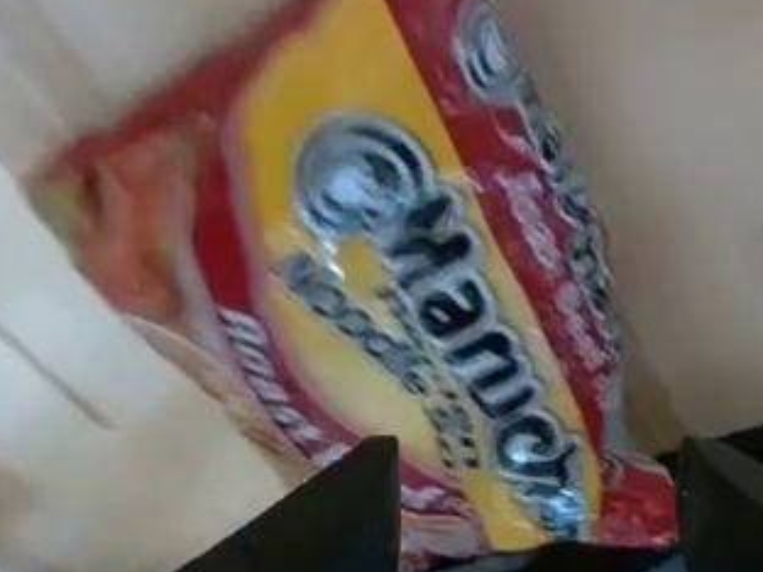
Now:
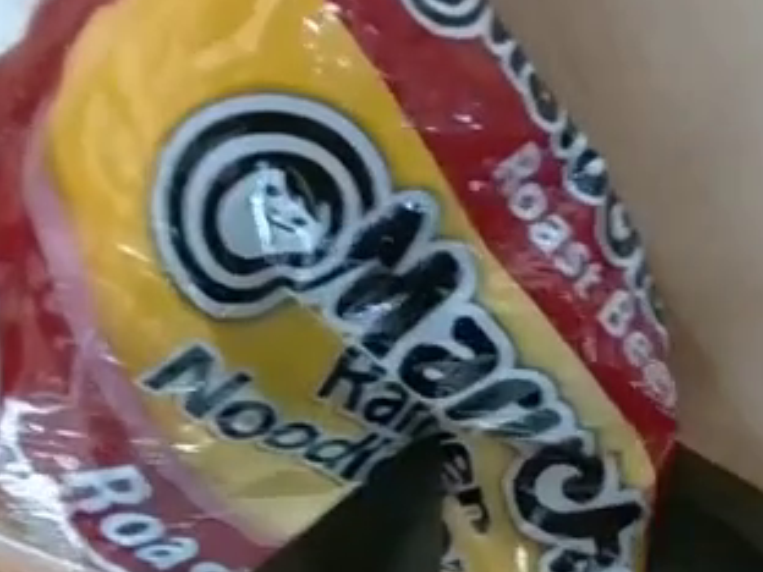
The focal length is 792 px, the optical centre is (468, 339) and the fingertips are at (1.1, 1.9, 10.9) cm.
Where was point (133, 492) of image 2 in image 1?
[257, 336]
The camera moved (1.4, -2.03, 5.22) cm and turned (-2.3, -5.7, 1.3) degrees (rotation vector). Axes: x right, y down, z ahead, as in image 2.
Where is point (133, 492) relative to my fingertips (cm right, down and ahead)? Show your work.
In image 1: (257, 336)
Lens distortion: small
Corrected for the turn = (257, 336) rotated by (2.3, 5.7, -1.3) degrees = (339, 308)
Parallax in x = 339 - 133 = 206 px
Pixels from centre = 339 - 468 = -129 px
Depth = (focal length * move right - pixels from centre * move ahead) / parallax = (792 * 1.4 - (-129) * 5.22) / 206 = (1108.8 - (-673.38)) / 206 = 1782.18 / 206 = 8.7 cm
Right of the camera = (x - centre x) * depth / focal length = (133 - 468) * 8.7 / 792 = -3.7 cm
Down from the camera = (y - centre y) * depth / focal length = (492 - 339) * 8.7 / 792 = 1.7 cm
From the fingertips = (right, down, depth) - fingertips = (-3.7, 1.7, 8.7) - (1.1, 1.9, 10.9) = (-4.8, -0.2, -2.2) cm
Between the fingers? maybe
